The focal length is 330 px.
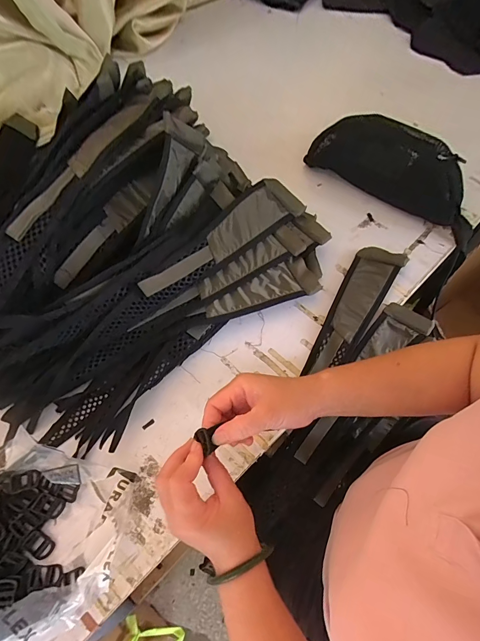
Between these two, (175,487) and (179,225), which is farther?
(179,225)

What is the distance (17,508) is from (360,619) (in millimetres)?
444

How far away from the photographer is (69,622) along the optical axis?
0.341 m

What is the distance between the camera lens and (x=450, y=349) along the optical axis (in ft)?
1.159

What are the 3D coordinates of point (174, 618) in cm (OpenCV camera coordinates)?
(-20.4, 94.1, 90.3)

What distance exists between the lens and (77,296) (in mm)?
473

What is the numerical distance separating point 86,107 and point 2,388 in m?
0.413

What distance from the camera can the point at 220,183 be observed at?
55.6 centimetres

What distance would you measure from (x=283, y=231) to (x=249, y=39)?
68.8 cm

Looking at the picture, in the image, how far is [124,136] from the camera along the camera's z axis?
553 millimetres

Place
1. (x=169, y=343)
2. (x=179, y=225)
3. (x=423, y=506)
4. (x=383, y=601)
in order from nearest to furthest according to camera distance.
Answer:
1. (x=383, y=601)
2. (x=423, y=506)
3. (x=169, y=343)
4. (x=179, y=225)

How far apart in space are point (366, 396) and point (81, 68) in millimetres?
868

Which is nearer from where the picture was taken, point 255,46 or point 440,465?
point 440,465

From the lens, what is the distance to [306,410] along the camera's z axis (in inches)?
12.59

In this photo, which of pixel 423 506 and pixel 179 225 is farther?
pixel 179 225

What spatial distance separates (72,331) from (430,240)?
58.5cm

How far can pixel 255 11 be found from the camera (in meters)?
0.912

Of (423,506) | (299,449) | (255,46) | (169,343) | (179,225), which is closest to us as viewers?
(423,506)

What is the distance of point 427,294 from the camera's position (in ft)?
2.340

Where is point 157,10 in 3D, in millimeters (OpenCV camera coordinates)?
(-153, -602, 835)

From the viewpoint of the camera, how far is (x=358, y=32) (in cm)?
89.6

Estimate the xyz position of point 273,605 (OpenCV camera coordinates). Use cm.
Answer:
(3.2, 27.5, 26.9)

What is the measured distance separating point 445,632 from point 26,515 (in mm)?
486
